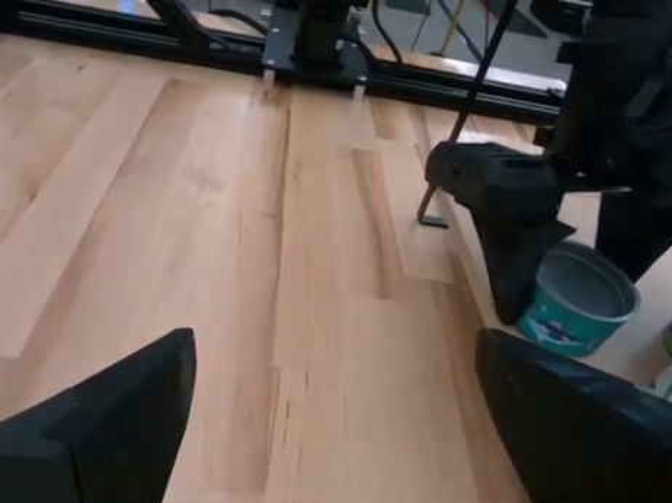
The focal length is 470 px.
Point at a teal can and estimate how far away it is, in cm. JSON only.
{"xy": [585, 298], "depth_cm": 26.0}
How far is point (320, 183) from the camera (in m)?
0.419
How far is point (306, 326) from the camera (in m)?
0.302
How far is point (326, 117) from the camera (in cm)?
51.2
